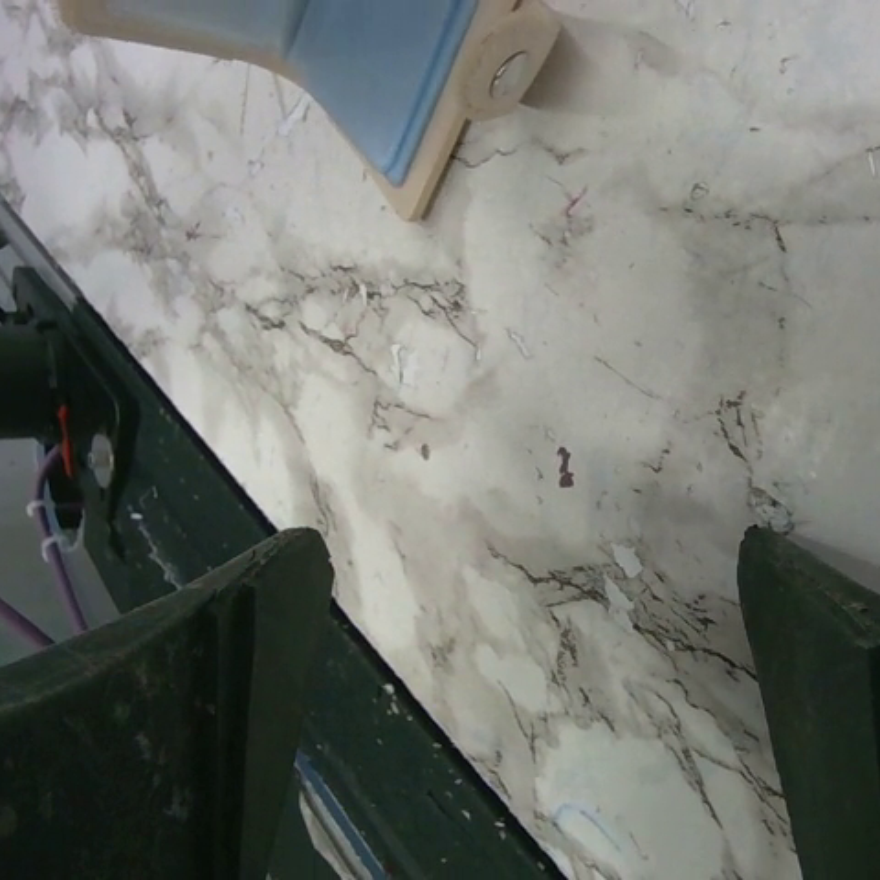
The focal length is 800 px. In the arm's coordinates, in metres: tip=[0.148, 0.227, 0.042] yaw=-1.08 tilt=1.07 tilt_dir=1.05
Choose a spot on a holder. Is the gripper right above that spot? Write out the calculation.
Holder: at (384, 66)
Where the gripper would land: (638, 527)
Error right in the image ≈ -0.069 m
Error up in the image ≈ 0.115 m
Image right, in the arm's axes = (cos(yaw), sin(yaw)) = (cos(-1.08), sin(-1.08)) = (0.471, -0.882)
Image up, in the arm's axes = (-sin(yaw), cos(yaw)) = (0.882, 0.471)
Move = error right · image right + error up · image up = -0.069 · (0.471, -0.882) + 0.115 · (0.882, 0.471) = (0.069, 0.115) m
New position = tip + move = (0.148, 0.227) + (0.069, 0.115) = (0.217, 0.342) m
Length of the move = √(0.069² + 0.115²) = 0.134 m
Lined up (within 0.02 m)? 0.134 ≥ 0.02, so no
